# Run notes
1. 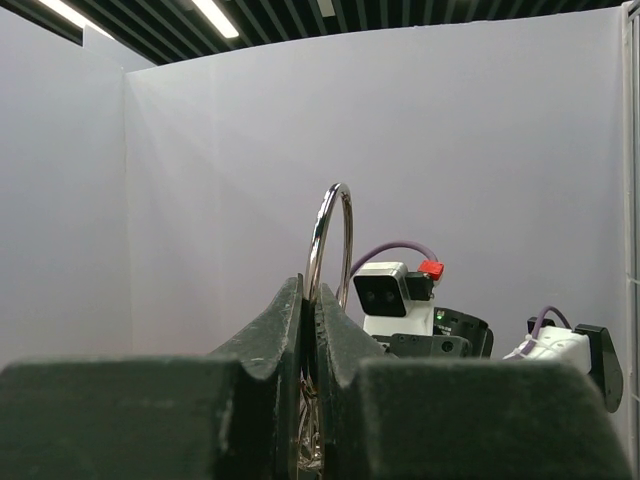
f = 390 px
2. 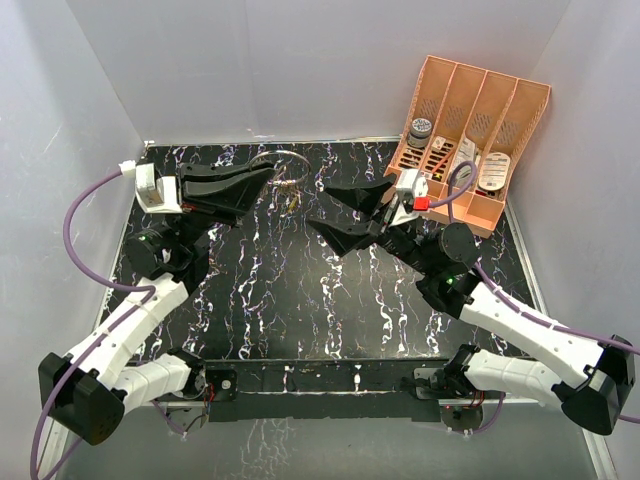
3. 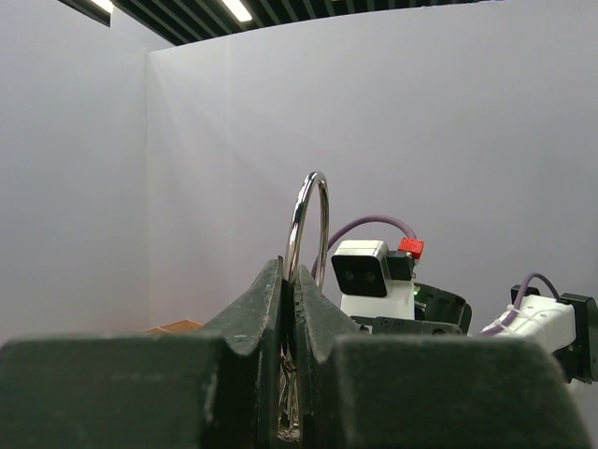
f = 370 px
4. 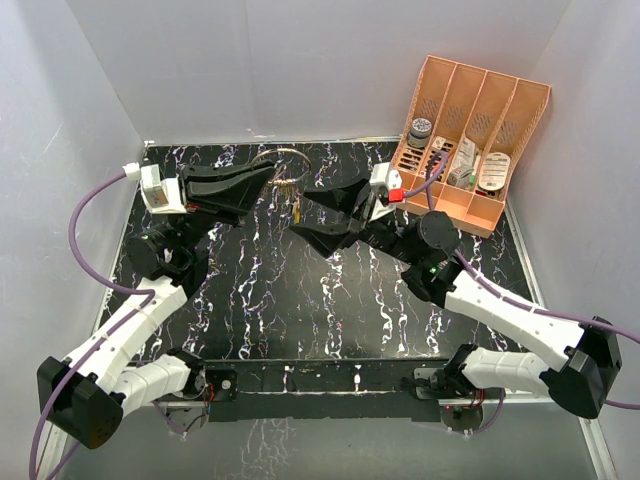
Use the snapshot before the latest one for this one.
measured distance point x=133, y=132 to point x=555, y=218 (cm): 92.2
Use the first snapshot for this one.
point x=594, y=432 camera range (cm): 3.0
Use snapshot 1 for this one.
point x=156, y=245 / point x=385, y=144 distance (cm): 55.5
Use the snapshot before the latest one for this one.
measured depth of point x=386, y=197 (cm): 73.8
